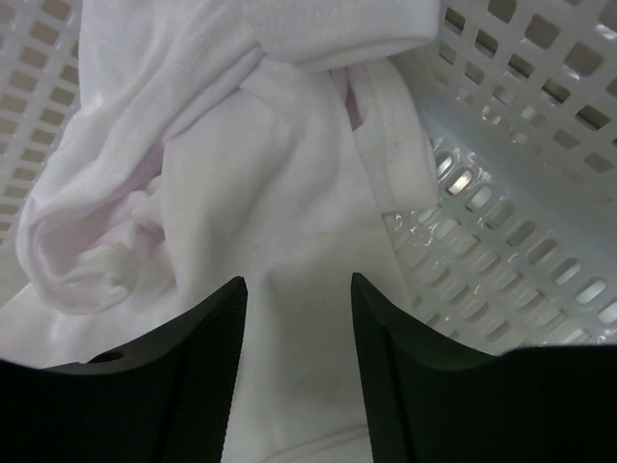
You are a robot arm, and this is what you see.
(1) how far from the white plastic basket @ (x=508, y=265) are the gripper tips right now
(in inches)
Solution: 3.1in
